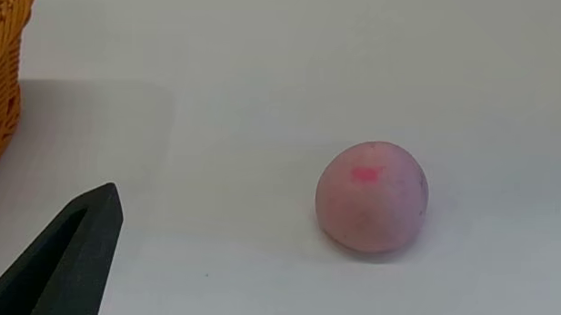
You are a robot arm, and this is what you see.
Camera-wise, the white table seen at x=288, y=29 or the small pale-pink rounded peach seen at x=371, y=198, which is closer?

small pale-pink rounded peach

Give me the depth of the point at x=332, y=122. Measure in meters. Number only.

0.382

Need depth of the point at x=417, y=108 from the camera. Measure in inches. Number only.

15.4

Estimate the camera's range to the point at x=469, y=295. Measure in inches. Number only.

10.9

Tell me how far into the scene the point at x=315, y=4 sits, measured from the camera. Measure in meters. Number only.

0.498

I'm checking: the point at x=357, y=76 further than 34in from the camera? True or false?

False.

